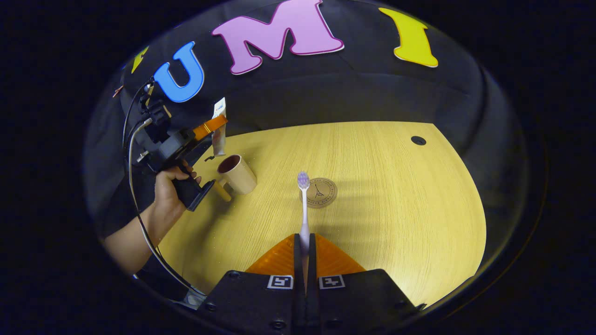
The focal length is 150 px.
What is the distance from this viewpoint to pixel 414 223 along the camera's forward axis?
21.7cm

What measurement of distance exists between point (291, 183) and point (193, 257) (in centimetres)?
38.1

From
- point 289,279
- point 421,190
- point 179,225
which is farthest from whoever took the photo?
point 179,225

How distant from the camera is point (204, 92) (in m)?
0.426

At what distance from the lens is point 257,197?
381 millimetres

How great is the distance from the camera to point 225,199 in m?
0.371

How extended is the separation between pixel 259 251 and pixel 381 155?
0.415m

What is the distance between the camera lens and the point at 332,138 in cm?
49.4

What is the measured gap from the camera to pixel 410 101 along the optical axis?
1.147 ft

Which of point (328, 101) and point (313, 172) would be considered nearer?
point (313, 172)

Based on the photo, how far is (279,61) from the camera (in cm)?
33.1

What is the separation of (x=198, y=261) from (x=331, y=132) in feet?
2.107

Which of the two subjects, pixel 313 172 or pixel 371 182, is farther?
pixel 313 172

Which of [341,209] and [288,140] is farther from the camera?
[288,140]

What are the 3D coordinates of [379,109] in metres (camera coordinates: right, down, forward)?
(0.286, -0.250, 0.434)

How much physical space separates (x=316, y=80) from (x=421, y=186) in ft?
1.475

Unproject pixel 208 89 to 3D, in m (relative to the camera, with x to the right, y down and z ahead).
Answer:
(-0.352, -0.361, 0.416)

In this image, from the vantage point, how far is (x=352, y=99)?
426 millimetres

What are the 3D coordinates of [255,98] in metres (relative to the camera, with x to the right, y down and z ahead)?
(-0.159, -0.303, 0.474)

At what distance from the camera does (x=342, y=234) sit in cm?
25.7

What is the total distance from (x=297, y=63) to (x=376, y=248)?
0.556 metres

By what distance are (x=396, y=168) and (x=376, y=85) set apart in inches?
11.75

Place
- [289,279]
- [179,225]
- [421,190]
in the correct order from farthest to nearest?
[179,225]
[421,190]
[289,279]
